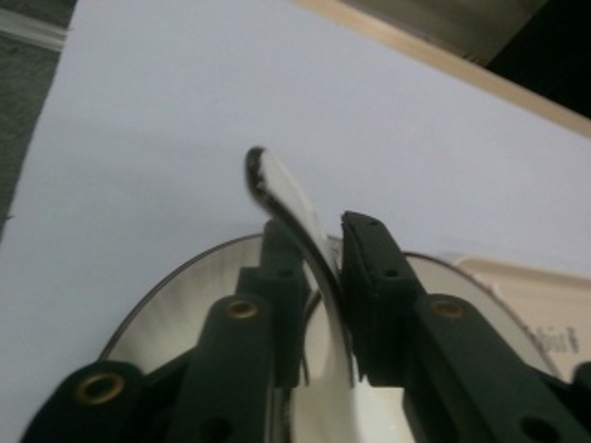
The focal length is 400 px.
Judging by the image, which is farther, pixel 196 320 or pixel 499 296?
pixel 499 296

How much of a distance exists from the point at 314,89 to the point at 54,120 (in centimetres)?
18.1

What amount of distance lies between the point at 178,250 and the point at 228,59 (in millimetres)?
152

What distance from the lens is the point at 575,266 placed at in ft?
1.151

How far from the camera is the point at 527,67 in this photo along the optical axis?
4.678 ft

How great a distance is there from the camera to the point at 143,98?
0.714ft

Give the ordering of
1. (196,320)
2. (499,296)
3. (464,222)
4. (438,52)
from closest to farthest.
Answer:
(196,320), (499,296), (464,222), (438,52)

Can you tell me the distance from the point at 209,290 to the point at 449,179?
0.242 meters

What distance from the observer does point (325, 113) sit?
0.292m

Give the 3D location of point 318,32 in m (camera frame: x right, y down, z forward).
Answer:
(0.020, -0.166, 0.351)

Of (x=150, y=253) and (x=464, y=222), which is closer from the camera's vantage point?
(x=150, y=253)

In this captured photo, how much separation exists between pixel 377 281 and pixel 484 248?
0.259 m

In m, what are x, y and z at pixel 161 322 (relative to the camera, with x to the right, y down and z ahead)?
(-0.046, 0.035, 0.136)

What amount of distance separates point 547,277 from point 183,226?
0.886 ft

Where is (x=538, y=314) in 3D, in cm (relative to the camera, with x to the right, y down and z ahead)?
(16.9, 6.5, 28.2)

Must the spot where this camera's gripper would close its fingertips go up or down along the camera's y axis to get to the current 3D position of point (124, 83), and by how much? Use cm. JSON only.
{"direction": "up", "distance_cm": 8.3}

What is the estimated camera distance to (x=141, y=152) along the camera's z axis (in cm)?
19.9

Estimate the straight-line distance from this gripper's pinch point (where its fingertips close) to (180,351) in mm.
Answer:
70

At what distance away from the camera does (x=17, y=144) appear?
2.722ft

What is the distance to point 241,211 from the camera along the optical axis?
8.27 inches

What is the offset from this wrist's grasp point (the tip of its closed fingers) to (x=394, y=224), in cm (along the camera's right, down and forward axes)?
(5.8, -0.6, 15.0)

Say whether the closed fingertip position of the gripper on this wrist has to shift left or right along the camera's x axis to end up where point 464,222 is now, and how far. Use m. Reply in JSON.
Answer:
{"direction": "right", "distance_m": 0.121}

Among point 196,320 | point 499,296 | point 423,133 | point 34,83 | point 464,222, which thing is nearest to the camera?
point 196,320

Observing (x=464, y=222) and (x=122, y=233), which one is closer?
(x=122, y=233)

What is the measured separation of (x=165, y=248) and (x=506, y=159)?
0.352 m

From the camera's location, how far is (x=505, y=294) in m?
0.276

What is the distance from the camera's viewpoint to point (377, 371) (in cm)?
7.5
